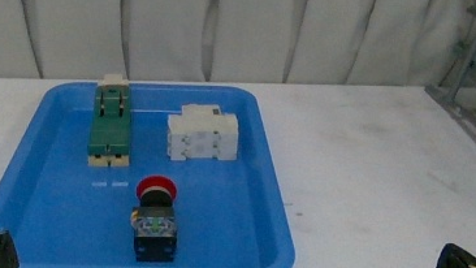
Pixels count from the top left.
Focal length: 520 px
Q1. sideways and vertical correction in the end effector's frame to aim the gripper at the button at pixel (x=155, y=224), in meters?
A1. Move the gripper 0.021 meters left and 0.229 meters down.

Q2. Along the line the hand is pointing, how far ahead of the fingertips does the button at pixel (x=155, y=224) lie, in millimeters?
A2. Around 275 millimeters forward.

